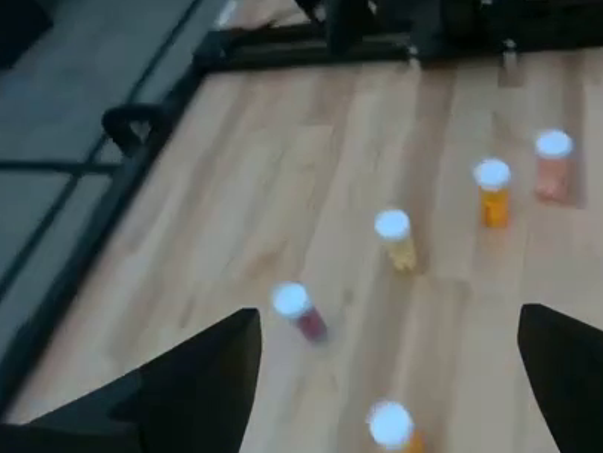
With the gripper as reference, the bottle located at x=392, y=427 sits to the right.
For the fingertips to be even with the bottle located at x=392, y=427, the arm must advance 14.2 cm.
